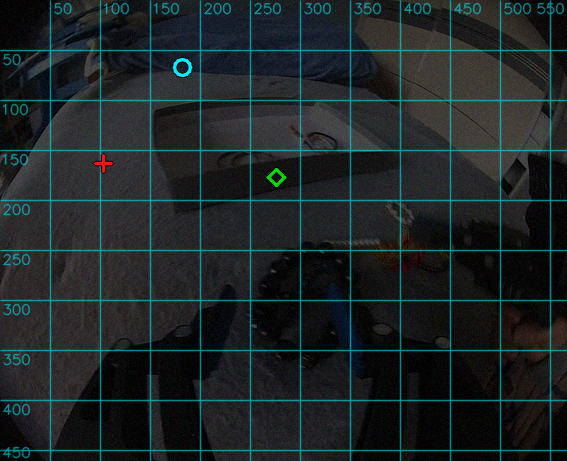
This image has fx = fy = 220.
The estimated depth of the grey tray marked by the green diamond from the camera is 195 mm.
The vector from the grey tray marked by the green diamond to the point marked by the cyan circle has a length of 855 mm.
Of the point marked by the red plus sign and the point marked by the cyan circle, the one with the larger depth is the point marked by the cyan circle.
